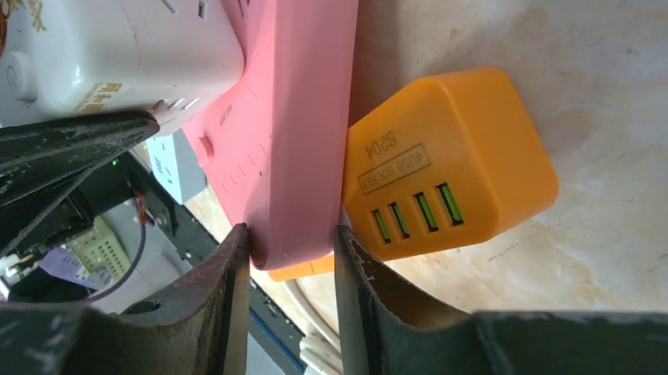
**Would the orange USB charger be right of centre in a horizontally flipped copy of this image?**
No.

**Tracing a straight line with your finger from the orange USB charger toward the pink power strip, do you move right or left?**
Left.

